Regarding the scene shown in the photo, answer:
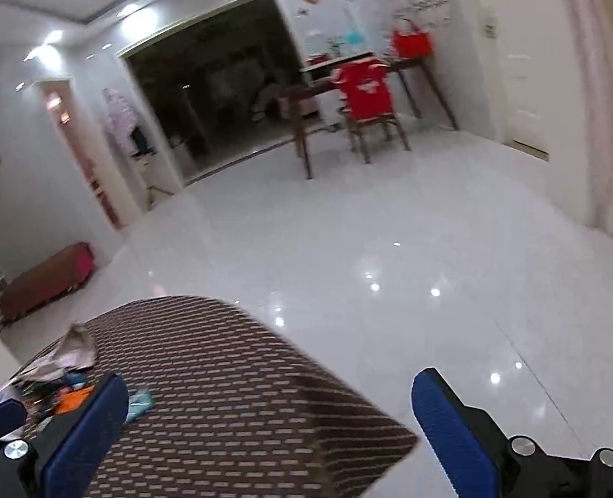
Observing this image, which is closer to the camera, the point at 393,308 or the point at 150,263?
the point at 393,308

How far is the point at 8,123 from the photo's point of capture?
2.468m

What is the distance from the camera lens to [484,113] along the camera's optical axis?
2.523 m

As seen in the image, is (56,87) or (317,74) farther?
(317,74)

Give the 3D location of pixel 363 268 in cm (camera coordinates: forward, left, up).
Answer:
(171.3, -27.5, -9.3)

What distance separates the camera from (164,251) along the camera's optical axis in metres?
2.898

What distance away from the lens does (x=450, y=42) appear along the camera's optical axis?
8.076ft

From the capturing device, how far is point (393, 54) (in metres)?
3.112

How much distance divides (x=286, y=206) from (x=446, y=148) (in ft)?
4.640

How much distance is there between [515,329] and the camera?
42.51 inches

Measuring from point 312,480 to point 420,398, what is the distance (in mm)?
144

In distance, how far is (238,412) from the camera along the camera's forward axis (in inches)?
10.59

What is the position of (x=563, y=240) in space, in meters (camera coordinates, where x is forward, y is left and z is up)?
(1.350, -1.207, 0.065)

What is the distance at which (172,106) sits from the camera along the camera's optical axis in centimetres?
466.4

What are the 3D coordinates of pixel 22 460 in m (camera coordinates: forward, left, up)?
(0.051, 0.065, -0.048)

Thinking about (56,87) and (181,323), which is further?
(56,87)

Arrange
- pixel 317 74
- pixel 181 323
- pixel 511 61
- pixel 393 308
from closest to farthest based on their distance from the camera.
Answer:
pixel 181 323 < pixel 393 308 < pixel 511 61 < pixel 317 74

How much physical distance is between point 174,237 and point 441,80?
2904 mm

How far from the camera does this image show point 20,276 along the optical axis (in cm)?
298.8

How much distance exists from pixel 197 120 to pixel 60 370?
16.640 feet

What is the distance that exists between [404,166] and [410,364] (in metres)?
1.870

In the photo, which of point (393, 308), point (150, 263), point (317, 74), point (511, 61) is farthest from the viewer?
point (317, 74)

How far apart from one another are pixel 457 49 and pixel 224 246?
247.5cm
